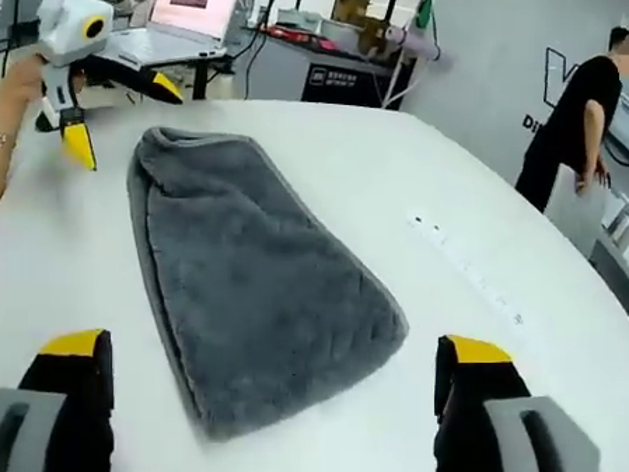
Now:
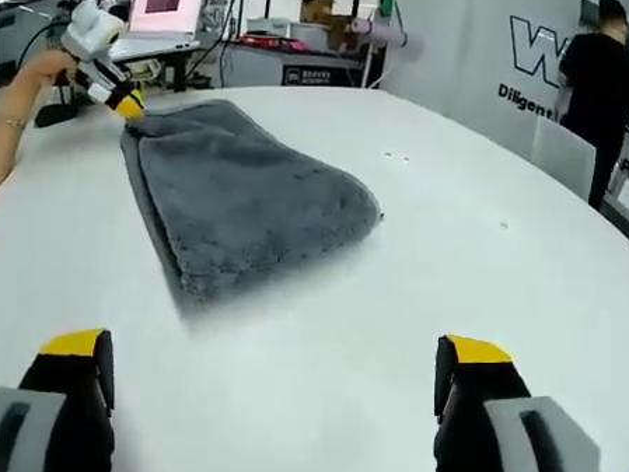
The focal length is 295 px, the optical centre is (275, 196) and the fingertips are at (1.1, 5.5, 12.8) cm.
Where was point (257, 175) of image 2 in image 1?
[280, 272]
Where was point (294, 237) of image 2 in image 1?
[316, 370]
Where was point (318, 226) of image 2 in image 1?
[344, 357]
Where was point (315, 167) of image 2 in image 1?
[348, 269]
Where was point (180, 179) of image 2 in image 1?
[195, 274]
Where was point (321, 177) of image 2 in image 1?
[353, 286]
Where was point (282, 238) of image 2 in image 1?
[303, 370]
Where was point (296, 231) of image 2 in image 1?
[318, 361]
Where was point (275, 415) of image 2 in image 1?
out of view
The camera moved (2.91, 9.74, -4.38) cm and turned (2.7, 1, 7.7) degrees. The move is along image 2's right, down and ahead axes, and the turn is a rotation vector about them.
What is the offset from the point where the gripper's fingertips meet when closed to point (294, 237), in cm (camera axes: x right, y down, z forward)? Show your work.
Same point in image 1: (316, 370)
Lens distortion: too large to triangulate
Estimated depth ≈ 21.5 cm
Right of the camera = (x - centre x) × depth / focal length = (294 - 275) × 21.5 / 295 = 1.4 cm
Down from the camera = (y - centre y) × depth / focal length = (237 - 196) × 21.5 / 295 = 3.0 cm
From the fingertips = (right, down, depth) - fingertips = (1.4, 3.0, 21.5) - (1.1, 5.5, 12.8) = (0.3, -2.5, 8.7) cm
Between the fingers? no
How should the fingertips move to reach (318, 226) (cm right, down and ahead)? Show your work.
Same point in image 1: (344, 357)
Lens distortion: too large to triangulate
Estimated depth ≈ 22.7 cm
Right of the camera = (x - centre x) × depth / focal length = (318 - 275) × 22.7 / 295 = 3.3 cm
Down from the camera = (y - centre y) × depth / focal length = (226 - 196) × 22.7 / 295 = 2.3 cm
From the fingertips = (right, down, depth) - fingertips = (3.3, 2.3, 22.7) - (1.1, 5.5, 12.8) = (2.2, -3.2, 9.9) cm
Between the fingers? no
